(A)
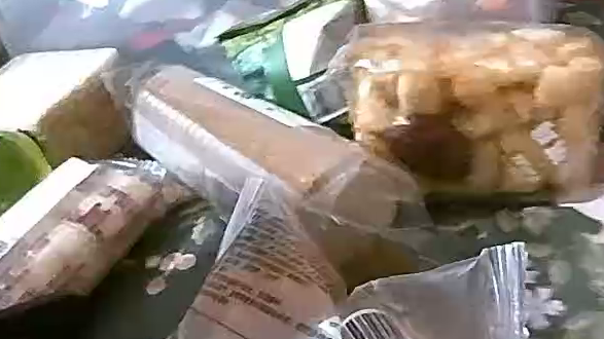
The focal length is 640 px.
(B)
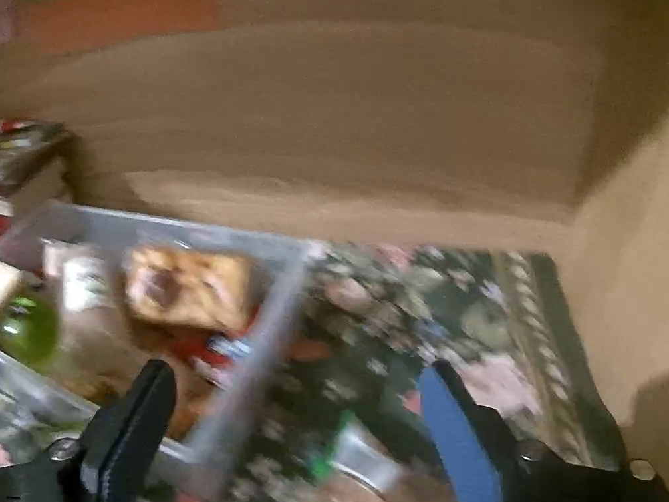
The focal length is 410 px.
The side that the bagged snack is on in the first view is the right.
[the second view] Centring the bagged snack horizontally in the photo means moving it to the right.
